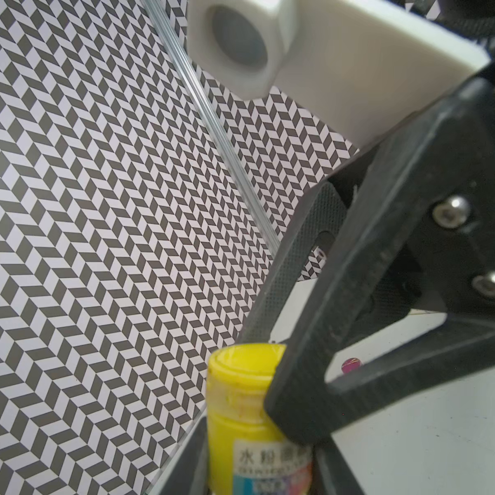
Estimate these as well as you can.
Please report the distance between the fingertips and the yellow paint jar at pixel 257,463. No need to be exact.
19 millimetres
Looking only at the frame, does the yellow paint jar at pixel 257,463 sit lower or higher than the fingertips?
lower
